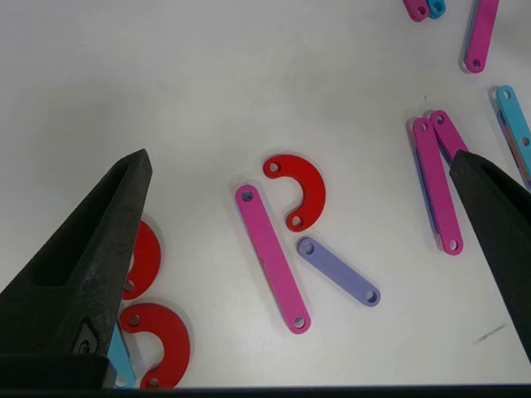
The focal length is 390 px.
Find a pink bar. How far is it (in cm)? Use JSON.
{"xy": [254, 215], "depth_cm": 32.2}
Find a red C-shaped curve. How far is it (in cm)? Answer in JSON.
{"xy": [289, 165], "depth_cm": 33.9}
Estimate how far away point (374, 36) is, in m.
0.377
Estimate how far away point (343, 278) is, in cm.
33.6
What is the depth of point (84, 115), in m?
0.317
